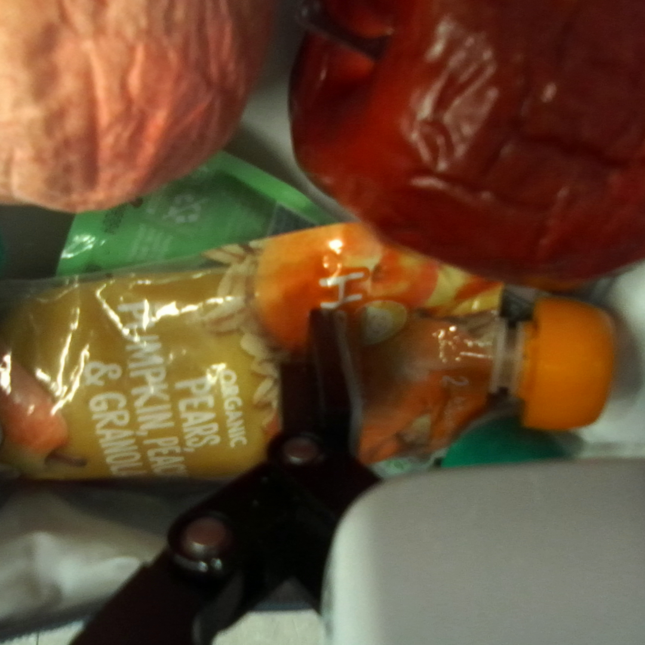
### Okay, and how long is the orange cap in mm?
32 mm.

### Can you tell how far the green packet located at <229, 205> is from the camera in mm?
151 mm.

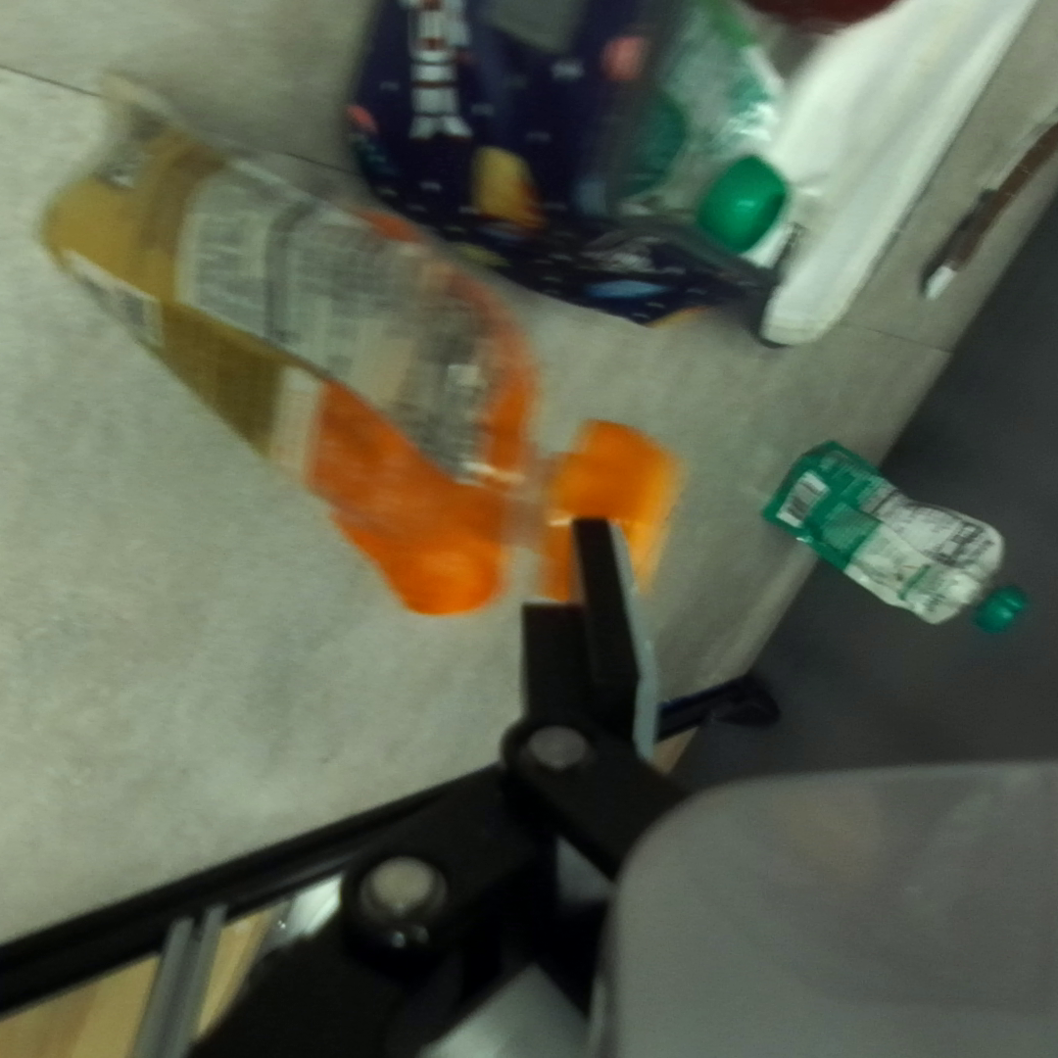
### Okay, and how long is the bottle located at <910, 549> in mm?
159 mm.

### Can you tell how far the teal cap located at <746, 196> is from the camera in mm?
349 mm.

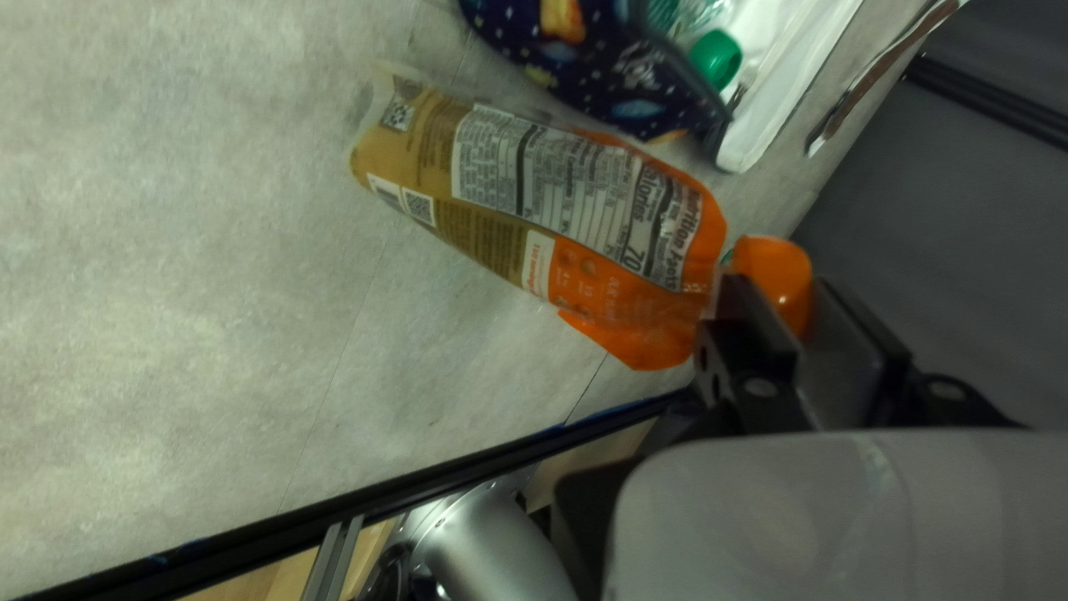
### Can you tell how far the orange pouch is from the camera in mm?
169 mm.

